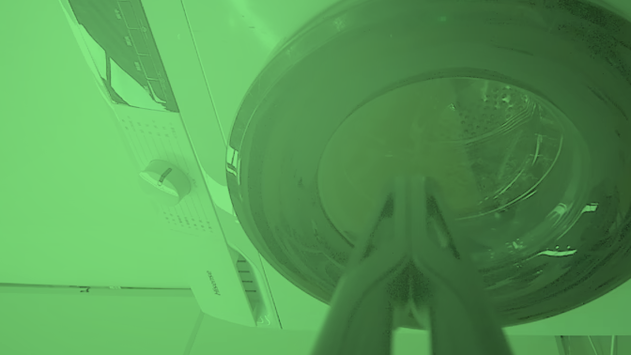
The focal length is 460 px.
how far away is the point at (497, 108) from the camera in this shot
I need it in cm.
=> I'd say 47.3 cm.
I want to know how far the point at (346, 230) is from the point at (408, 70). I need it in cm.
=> Roughly 24.6 cm.
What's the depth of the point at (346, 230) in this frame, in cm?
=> Roughly 57.8 cm.
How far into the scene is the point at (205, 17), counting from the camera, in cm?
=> The camera is 42.7 cm from the point at (205, 17).
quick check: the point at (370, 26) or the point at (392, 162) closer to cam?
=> the point at (370, 26)
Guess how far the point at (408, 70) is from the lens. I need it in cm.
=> I'd say 39.5 cm.
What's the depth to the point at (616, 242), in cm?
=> Maybe 47.1 cm.
